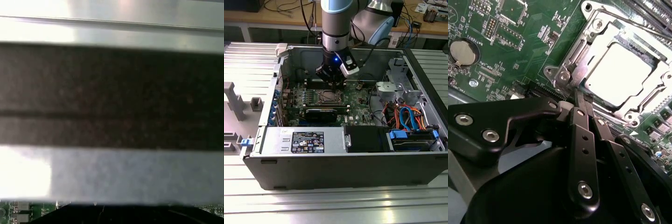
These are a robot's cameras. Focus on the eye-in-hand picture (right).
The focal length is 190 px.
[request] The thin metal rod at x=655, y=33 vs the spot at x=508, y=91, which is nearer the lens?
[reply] the thin metal rod at x=655, y=33
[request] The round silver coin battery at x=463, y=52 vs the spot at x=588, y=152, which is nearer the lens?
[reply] the spot at x=588, y=152
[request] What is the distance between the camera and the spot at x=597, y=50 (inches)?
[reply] around 5.3 in
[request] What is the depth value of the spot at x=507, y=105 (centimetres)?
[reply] around 9.2 cm
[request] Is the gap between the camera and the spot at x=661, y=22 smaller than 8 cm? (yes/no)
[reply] no
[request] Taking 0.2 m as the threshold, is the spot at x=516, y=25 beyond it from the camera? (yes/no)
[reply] no
